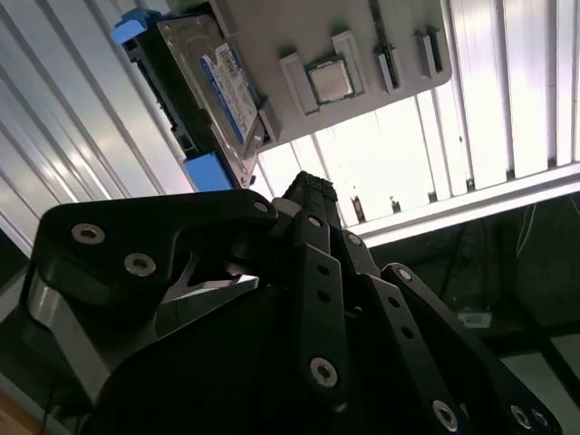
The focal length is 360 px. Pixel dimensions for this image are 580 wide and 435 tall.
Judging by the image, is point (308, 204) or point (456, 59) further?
point (456, 59)

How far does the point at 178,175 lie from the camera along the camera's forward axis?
1.277 feet

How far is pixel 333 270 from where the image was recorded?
99mm

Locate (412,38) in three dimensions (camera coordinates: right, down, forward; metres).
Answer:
(0.105, -0.149, 0.300)

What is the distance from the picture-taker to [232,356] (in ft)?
0.228

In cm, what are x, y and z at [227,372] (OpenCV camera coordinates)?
(-1.1, 2.9, 6.6)

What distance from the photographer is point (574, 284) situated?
1.500 metres

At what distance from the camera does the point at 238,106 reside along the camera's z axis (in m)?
0.259

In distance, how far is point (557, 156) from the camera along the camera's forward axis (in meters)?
0.357

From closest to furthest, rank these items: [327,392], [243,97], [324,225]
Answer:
1. [327,392]
2. [324,225]
3. [243,97]

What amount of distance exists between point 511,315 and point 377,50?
1.682 m

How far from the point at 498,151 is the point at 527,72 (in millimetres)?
76

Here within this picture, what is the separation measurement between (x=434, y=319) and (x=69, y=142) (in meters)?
0.397

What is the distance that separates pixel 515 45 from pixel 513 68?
0.062ft

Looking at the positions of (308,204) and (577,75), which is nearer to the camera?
(308,204)

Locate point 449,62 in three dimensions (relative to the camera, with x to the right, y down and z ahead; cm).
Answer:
(13.3, -12.7, 29.5)

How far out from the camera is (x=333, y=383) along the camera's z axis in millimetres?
65

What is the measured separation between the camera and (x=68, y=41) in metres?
0.321

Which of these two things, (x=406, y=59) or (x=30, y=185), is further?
(x=30, y=185)

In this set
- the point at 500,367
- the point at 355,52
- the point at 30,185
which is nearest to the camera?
the point at 500,367

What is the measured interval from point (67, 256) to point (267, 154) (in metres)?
0.310

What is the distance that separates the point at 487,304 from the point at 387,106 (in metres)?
1.518

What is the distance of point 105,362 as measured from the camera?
66mm
